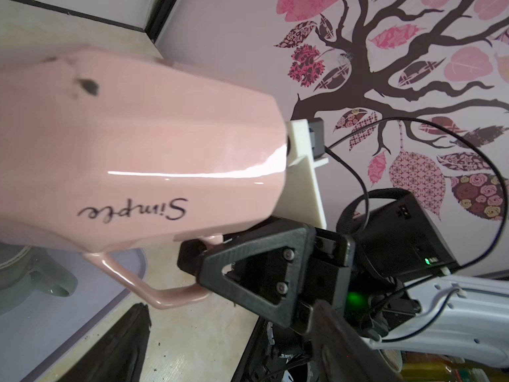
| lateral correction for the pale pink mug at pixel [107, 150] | left |
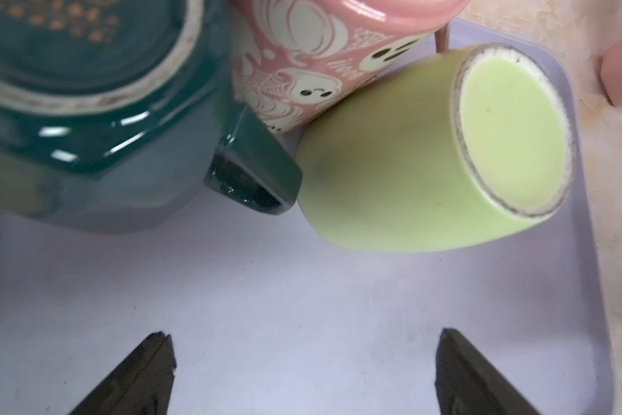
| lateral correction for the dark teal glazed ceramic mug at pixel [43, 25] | left |
